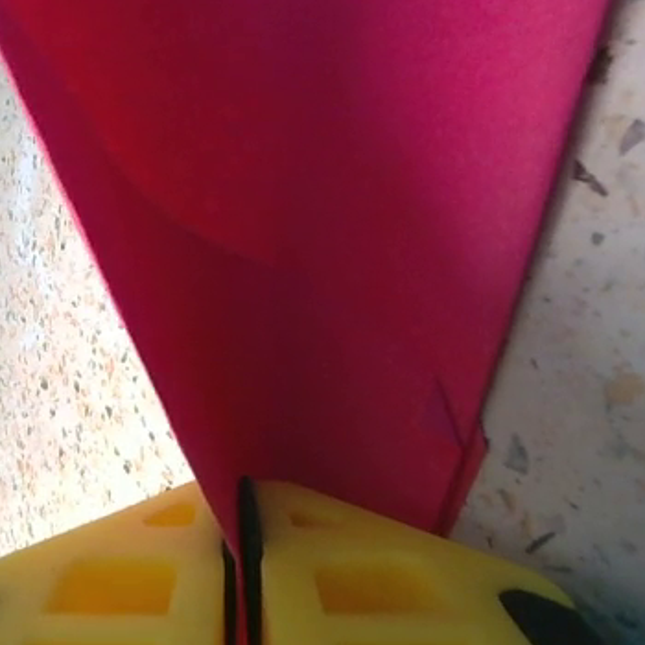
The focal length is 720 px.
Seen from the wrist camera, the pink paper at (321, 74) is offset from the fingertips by 1 cm to the right.
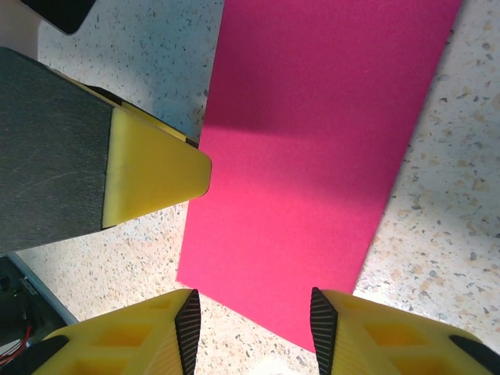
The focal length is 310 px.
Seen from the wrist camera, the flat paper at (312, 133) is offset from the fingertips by 3 cm to the right.
